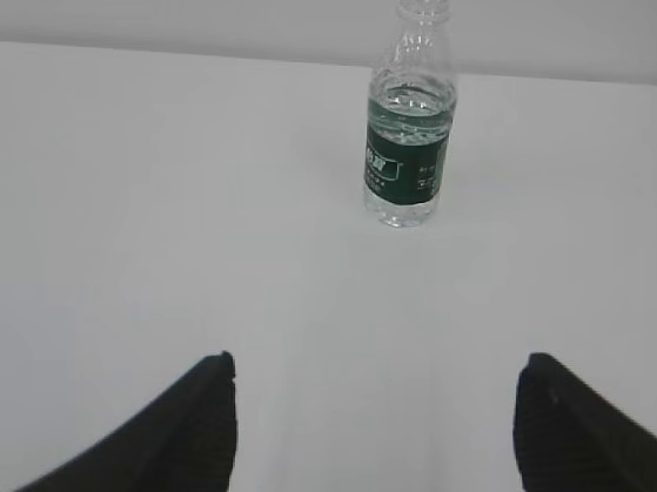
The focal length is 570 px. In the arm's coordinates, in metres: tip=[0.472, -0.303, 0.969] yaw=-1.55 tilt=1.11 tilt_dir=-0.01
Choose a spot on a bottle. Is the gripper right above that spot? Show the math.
Bottle: at (414, 81)
Where the gripper would land: below the image
Error right in the image ≈ 0.039 m
Error up in the image ≈ 0.259 m
Image right, in the arm's axes = (cos(yaw), sin(yaw)) = (cos(-1.55), sin(-1.55)) = (0.021, -1.000)
Image up, in the arm's axes = (-sin(yaw), cos(yaw)) = (1.000, 0.021)
Move = error right * image right + error up * image up = 0.039 * (0.021, -1.000) + 0.259 * (1.000, 0.021) = (0.260, -0.034) m
New position = tip + move = (0.472, -0.303) + (0.260, -0.034) = (0.732, -0.337) m
Length of the move = sqrt(0.260^2 + (-0.034)^2) = 0.262 m
Lined up (within 0.02 m)? 0.262 >= 0.02, so no
